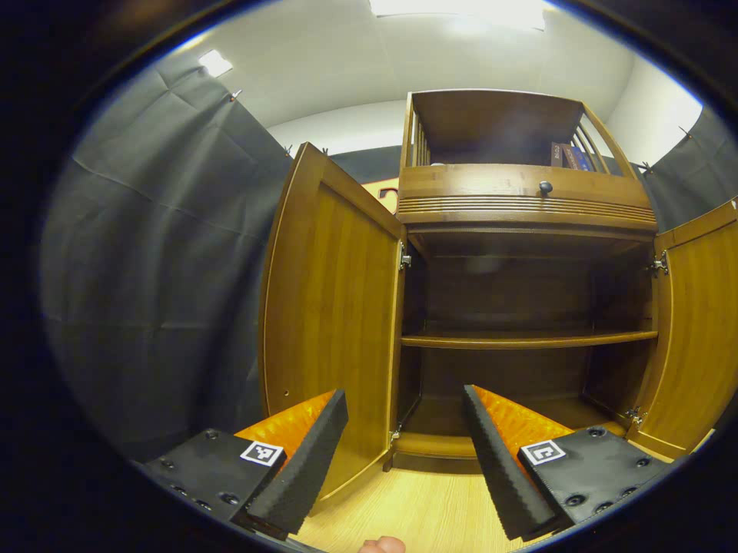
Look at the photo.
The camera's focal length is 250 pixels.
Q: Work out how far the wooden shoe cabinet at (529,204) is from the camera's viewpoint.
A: Somewhere near 0.366 metres.
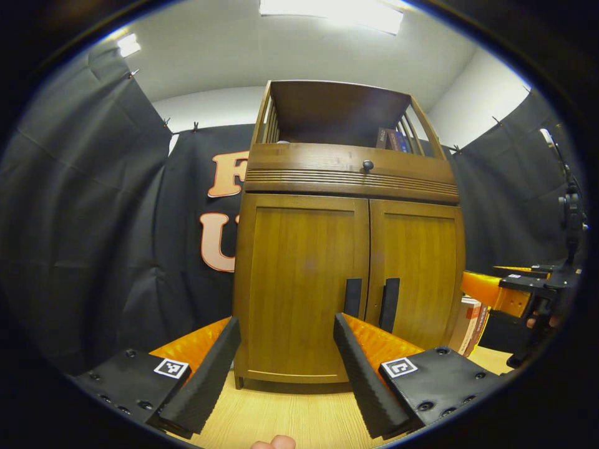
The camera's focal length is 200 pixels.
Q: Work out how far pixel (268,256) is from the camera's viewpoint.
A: Somewhere near 0.406 metres.
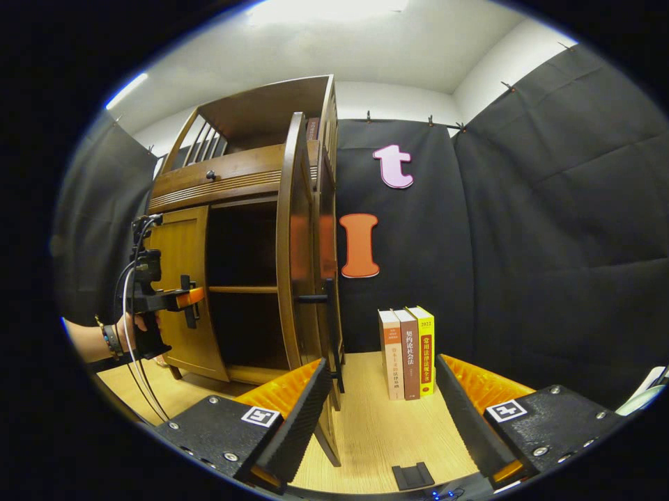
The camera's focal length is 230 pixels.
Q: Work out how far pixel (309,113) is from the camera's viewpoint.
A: Somewhere near 0.807 metres.
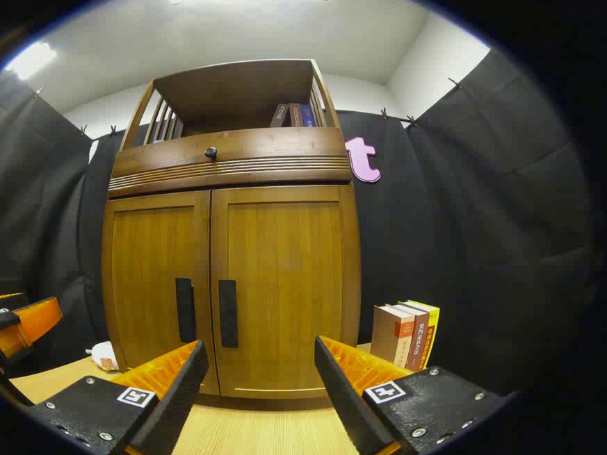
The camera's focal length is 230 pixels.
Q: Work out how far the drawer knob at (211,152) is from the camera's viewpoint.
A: Somewhere near 0.419 metres.
